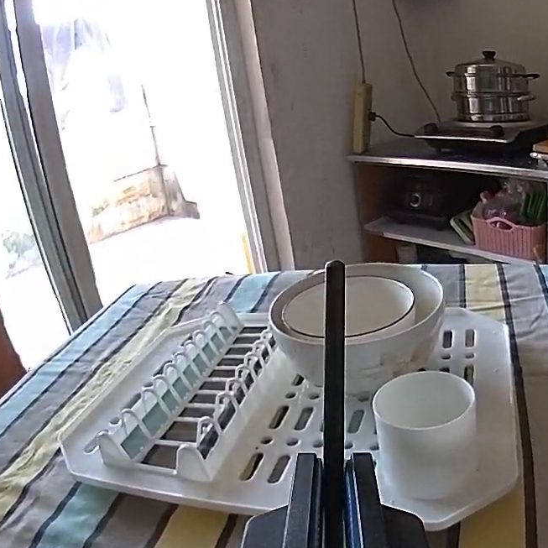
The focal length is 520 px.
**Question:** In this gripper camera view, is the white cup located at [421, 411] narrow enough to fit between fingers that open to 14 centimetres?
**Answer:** yep

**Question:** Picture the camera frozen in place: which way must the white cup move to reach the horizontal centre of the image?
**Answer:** left

